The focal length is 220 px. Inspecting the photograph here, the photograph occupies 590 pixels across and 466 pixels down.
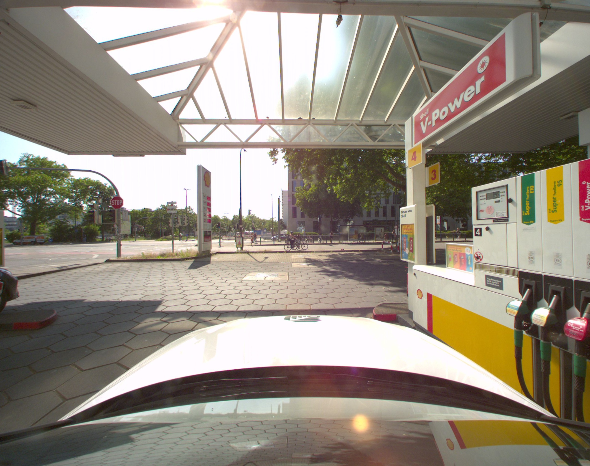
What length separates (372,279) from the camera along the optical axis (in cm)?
727

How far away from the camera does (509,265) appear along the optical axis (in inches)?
69.5

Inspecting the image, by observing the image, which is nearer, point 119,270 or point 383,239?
point 119,270

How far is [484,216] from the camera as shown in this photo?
2.00 metres

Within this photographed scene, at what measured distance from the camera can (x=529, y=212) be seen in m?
1.61

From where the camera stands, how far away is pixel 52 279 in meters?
7.94

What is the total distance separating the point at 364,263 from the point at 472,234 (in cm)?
892

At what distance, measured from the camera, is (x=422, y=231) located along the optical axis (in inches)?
138

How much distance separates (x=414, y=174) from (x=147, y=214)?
94.5 metres

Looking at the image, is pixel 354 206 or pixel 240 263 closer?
pixel 240 263

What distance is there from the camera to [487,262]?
6.43ft

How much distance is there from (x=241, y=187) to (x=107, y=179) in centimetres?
917

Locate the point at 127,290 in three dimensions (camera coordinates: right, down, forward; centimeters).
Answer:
(-451, 154, 581)

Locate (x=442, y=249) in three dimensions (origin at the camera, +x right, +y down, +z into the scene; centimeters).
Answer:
(188, 23, 291)

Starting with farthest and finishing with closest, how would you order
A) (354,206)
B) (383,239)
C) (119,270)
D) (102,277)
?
1. (354,206)
2. (383,239)
3. (119,270)
4. (102,277)

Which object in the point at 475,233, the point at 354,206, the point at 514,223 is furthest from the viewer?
the point at 354,206

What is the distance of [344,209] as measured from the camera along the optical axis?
51232 millimetres

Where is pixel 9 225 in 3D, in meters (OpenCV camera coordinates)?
(-4.63, -0.10, 3.53)

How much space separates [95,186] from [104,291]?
219ft

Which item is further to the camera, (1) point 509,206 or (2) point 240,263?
(2) point 240,263

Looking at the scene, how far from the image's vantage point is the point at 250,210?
4665 centimetres

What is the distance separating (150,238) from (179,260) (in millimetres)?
71660

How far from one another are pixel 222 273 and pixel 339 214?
51.5 m
